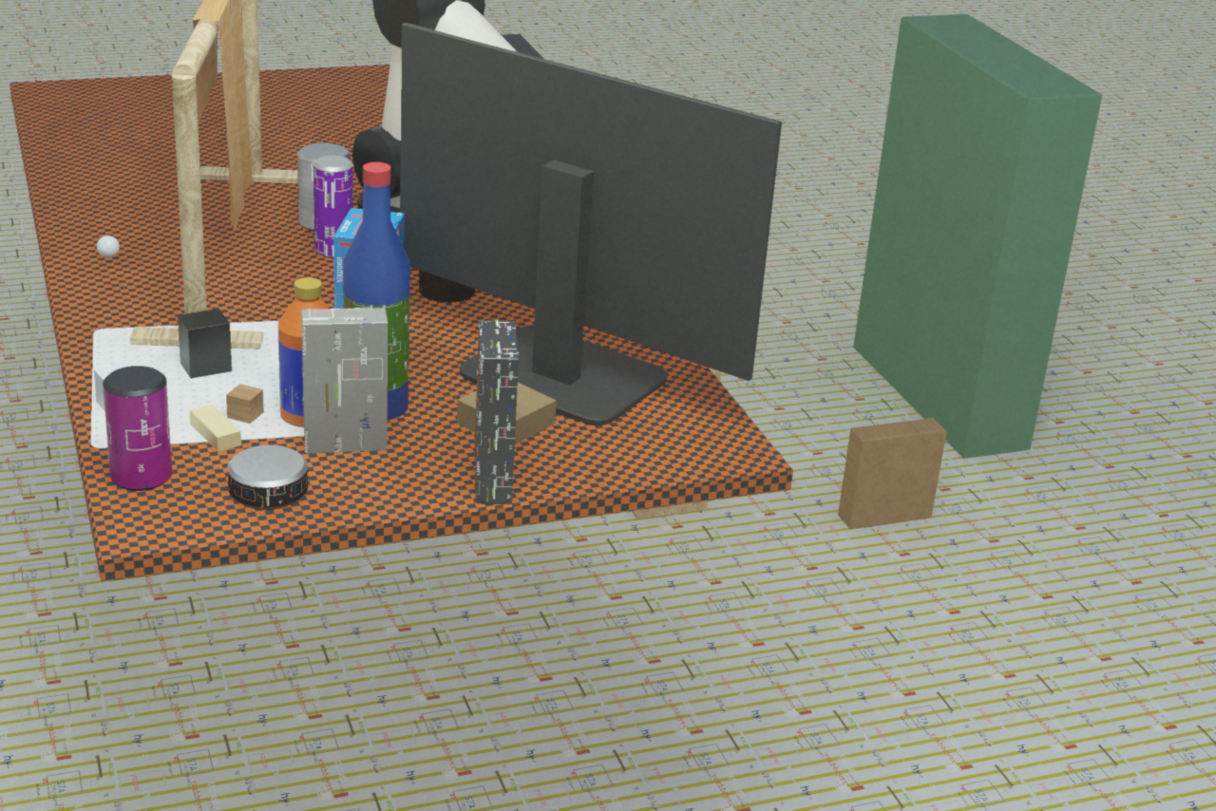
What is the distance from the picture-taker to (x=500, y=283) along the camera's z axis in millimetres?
2229

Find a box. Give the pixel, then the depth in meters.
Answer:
(345, 379), 1.998 meters

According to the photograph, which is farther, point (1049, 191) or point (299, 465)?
point (1049, 191)

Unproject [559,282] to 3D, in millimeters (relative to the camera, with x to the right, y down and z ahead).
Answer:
(-58, -146, 2144)

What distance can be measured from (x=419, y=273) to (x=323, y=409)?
44.1 cm

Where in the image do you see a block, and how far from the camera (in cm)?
[244, 404], 207.4 cm

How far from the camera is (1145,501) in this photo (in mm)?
3695

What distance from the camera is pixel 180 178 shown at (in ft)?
7.011

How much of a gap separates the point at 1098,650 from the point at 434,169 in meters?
1.654

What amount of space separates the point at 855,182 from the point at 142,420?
3.531 metres

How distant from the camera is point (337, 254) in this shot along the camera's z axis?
219.2 centimetres

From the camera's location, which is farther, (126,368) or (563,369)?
(563,369)

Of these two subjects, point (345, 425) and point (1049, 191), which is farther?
point (1049, 191)

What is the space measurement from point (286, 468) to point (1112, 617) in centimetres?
190.7

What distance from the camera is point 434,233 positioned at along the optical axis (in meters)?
2.255

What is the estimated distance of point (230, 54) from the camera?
91.58 inches

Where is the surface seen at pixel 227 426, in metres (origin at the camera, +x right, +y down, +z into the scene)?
(-0.428, 0.024, 2.035)

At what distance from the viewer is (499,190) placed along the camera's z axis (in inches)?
85.58

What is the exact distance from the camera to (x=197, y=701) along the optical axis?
294.3 centimetres
